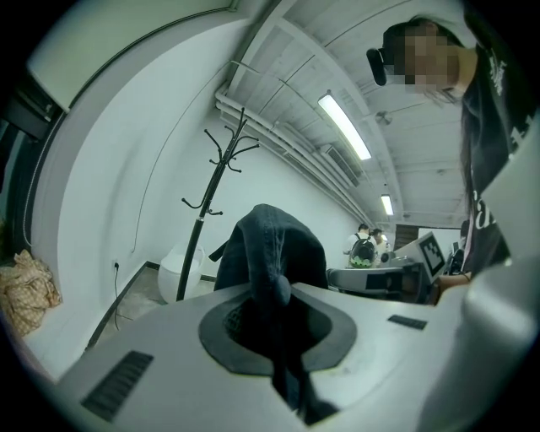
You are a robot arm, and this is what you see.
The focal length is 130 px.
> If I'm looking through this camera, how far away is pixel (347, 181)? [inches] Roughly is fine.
101
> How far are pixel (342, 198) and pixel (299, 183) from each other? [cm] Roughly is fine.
160
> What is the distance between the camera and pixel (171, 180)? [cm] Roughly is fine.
151
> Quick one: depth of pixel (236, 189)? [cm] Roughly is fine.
200
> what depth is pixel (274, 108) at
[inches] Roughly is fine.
67
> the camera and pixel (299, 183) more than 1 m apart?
Yes
